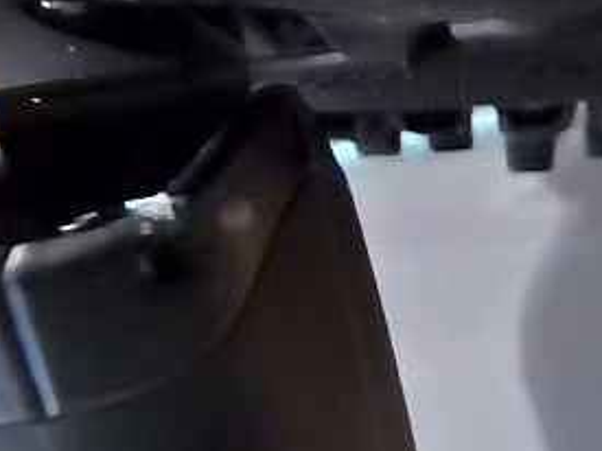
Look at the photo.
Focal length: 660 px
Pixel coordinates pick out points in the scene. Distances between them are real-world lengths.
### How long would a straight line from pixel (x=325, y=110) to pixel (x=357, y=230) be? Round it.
2 cm

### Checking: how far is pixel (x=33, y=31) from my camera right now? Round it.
7 cm

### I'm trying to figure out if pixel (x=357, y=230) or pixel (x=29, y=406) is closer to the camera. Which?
pixel (x=29, y=406)

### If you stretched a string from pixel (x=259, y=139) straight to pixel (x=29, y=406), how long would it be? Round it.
3 cm

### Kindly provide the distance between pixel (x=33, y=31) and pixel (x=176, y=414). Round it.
4 cm

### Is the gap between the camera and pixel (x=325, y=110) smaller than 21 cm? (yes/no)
yes

